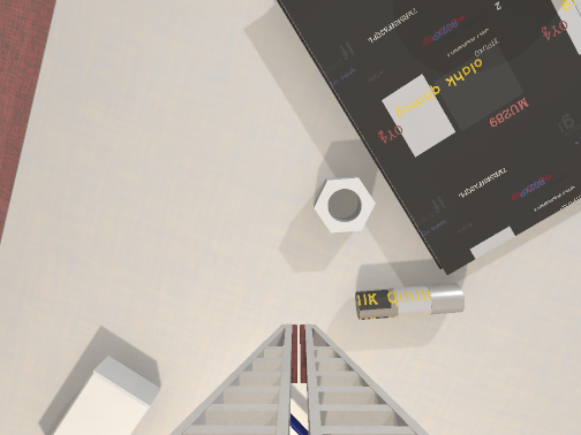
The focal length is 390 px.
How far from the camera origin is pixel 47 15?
94.0cm

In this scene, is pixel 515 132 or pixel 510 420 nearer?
pixel 515 132

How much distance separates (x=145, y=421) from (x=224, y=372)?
0.07 meters

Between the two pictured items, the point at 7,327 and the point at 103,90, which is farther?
the point at 7,327

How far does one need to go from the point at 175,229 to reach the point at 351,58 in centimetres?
15.2

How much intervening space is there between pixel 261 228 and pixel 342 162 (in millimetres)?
68

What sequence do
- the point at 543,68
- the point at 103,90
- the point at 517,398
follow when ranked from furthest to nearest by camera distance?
the point at 517,398
the point at 103,90
the point at 543,68

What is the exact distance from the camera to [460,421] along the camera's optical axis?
0.886 feet

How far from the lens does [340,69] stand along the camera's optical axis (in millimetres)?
224

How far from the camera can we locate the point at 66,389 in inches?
10.91

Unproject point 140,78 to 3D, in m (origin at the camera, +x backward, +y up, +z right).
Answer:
(-0.242, 0.086, -0.094)

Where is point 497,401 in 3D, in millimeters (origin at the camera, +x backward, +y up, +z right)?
(-267, -127, 143)

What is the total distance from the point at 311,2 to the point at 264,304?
18.7cm

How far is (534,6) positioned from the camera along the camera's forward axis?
215 millimetres

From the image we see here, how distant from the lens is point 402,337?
0.26 m

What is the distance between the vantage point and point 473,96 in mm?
223

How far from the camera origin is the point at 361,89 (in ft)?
0.74
